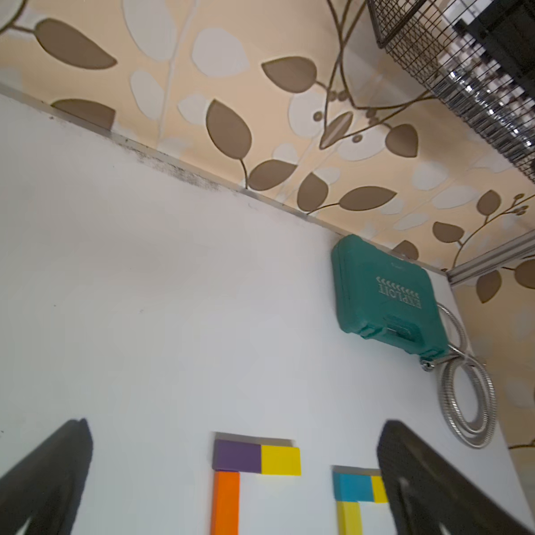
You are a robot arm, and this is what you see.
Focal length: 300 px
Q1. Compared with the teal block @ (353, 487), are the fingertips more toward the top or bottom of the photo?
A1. top

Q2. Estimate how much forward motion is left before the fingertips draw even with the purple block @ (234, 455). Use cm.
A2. about 16.3 cm

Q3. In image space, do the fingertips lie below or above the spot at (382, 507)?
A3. above

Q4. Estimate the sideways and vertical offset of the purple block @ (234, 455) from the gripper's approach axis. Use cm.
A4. 0.1 cm left, 26.6 cm down

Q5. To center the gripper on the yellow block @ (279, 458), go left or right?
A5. right

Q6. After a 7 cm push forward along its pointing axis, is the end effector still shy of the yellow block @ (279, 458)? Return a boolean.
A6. true

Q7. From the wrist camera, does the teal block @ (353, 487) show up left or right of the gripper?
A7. right

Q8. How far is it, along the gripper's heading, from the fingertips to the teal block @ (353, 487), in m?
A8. about 0.176 m

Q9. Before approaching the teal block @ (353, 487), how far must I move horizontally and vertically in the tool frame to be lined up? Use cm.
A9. 16.3 cm right, 35.1 cm down

